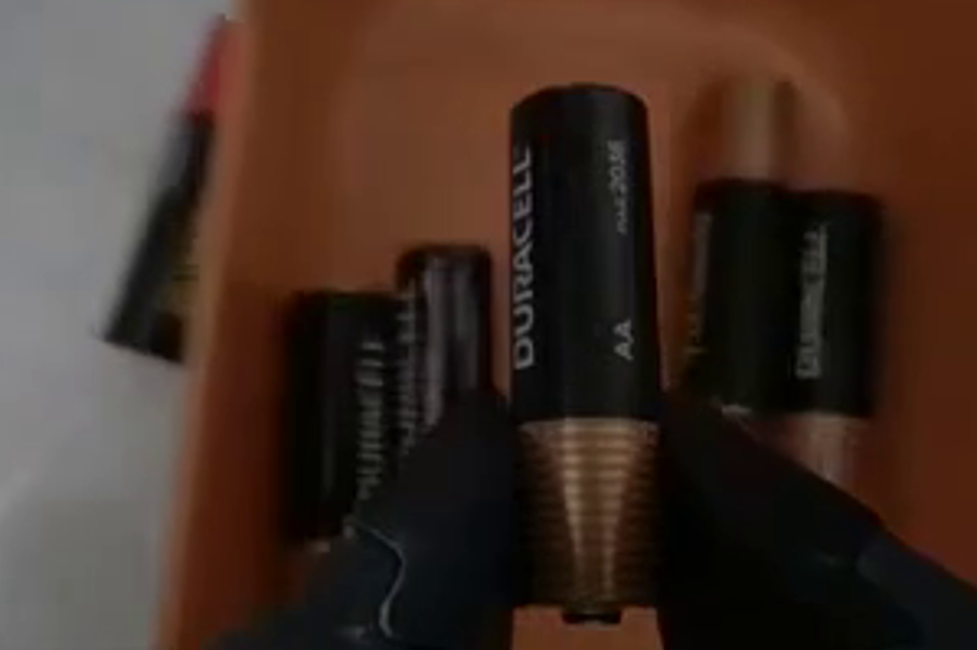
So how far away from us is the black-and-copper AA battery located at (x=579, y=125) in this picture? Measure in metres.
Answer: 0.10 metres
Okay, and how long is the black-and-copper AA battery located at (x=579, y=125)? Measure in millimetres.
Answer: 48 millimetres
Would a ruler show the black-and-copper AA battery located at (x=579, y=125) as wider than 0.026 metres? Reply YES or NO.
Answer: NO
